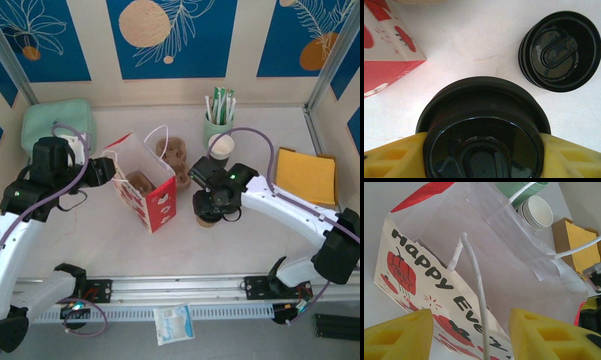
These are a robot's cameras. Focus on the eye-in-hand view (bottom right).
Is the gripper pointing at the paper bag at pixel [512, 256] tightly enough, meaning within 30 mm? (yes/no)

No.

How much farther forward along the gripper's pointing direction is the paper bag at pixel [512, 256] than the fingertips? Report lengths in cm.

15 cm.

